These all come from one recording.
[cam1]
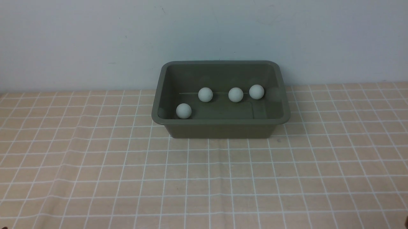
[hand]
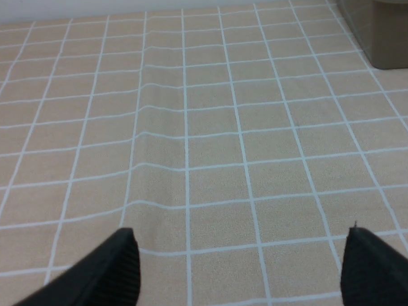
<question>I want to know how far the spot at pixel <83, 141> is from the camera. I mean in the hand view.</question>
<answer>about 13.5in</answer>
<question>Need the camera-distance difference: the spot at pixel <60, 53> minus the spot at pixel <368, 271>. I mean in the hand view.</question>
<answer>about 14.2in</answer>
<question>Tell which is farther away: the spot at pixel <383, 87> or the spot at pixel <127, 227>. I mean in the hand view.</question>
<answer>the spot at pixel <383, 87></answer>
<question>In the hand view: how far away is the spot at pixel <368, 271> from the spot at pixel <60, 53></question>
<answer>about 16.9in</answer>
